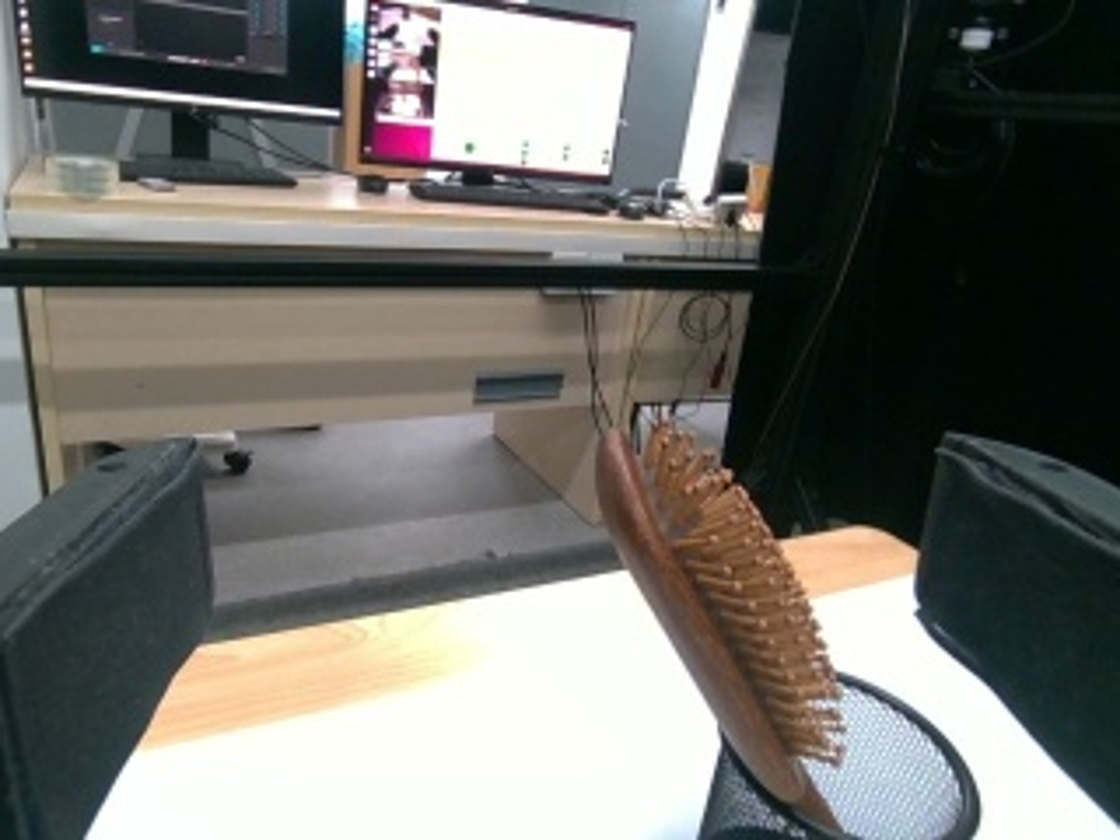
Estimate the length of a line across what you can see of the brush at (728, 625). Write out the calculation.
True span ≈ 4.2 cm
Opposite edges: (680, 654), (798, 585)
Span in pixels = √((798 − 680)² + (654 − 585)²) = 137 px
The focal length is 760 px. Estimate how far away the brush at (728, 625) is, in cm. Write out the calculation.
Distance = focal length × true span / span in pixels = 760 × 4.2 / 137 = 23.3 cm
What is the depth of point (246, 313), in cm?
133.6
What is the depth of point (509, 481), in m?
2.03
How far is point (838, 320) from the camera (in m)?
1.41
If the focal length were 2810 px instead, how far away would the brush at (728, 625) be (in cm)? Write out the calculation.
Distance = focal length × true span / span in pixels = 2810 × 4.2 / 137 = 86.1 cm
